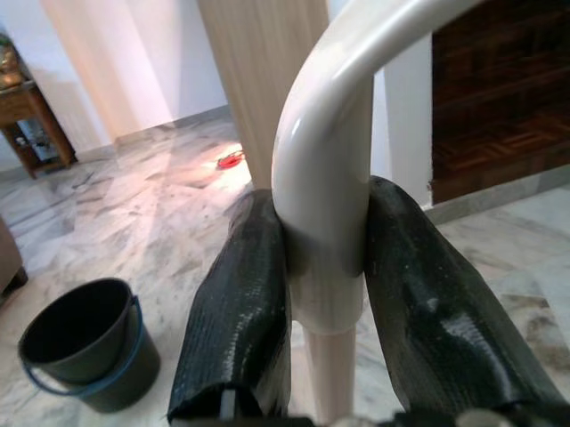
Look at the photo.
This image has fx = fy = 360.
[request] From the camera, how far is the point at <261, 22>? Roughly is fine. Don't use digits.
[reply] one hundred twenty-three centimetres
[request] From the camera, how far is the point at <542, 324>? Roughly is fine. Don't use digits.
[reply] eighty-eight centimetres
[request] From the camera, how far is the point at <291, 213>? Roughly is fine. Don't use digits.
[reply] seven centimetres
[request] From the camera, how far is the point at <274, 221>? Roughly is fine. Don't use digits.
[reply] seven centimetres
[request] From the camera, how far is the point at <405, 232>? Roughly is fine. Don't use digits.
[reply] seven centimetres
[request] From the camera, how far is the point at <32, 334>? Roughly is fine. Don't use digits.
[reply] eighty-nine centimetres
